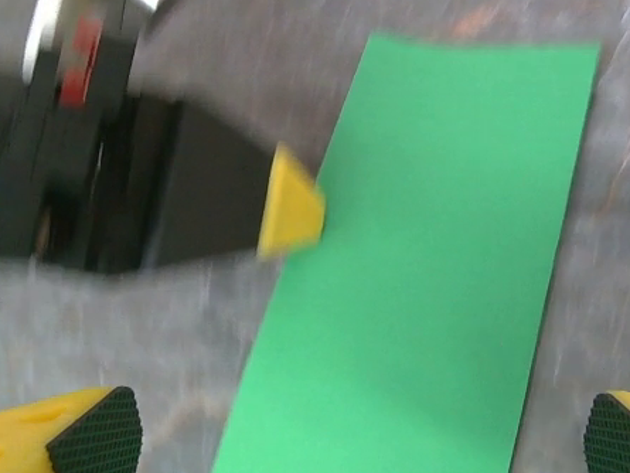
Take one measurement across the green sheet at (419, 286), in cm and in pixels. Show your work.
Actual size ≈ 9.9 cm
Opposite edges: (292, 256), (541, 316)
Apparent size = sqrt((541 - 292)^2 + (316 - 256)^2) = 256 px
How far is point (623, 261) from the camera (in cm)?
18.0
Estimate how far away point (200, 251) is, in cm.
16.9
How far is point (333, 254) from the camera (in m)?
0.221
